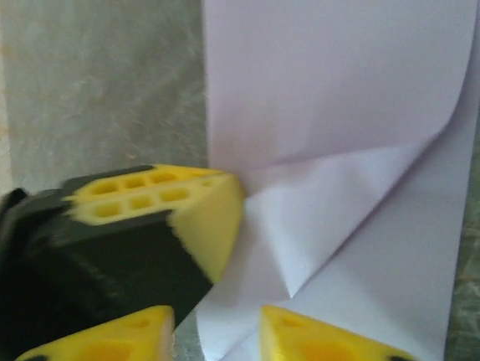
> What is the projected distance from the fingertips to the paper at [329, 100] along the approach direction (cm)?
Approx. 4.1 centimetres
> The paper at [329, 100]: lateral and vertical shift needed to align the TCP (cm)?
Right 3.7 centimetres, up 5.5 centimetres
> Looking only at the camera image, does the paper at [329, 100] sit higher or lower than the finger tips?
Higher
